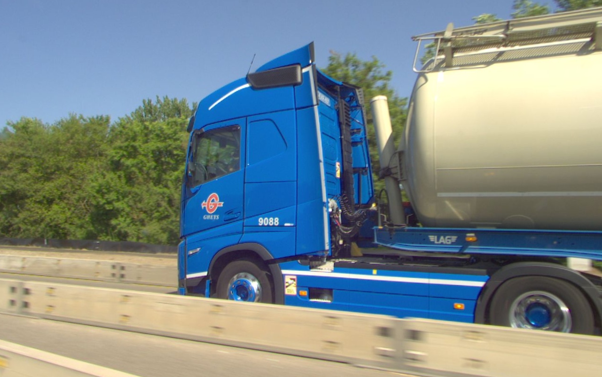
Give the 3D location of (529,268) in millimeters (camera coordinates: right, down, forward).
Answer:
(2849, 961, 5804)

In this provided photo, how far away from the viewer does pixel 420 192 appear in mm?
6784

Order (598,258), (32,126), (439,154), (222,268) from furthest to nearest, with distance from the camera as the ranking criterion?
(32,126)
(222,268)
(439,154)
(598,258)

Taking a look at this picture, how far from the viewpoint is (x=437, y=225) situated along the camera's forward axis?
6099 mm

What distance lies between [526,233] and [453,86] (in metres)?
1.92

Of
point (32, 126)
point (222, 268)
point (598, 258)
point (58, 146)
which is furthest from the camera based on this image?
point (32, 126)

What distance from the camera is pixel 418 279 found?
18.8 ft

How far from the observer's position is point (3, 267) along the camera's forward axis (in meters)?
13.7

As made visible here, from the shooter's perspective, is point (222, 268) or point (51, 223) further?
point (51, 223)

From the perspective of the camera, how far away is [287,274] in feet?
20.8

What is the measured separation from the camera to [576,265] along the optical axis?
654 cm

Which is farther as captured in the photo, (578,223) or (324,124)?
(324,124)

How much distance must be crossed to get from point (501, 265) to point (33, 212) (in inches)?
1156

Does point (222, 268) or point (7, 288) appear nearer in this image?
point (222, 268)

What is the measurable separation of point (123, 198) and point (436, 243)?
24238 millimetres

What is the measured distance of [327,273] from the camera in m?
6.11

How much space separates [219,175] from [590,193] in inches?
185

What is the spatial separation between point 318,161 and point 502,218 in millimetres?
2395

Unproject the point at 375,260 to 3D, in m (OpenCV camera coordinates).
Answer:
(1.13, 1.05, 7.00)

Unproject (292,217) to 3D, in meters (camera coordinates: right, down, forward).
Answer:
(-0.12, 0.38, 6.35)

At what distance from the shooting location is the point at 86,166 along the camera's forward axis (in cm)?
3002

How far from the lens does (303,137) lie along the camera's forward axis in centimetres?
641

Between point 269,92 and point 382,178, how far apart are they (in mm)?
2789
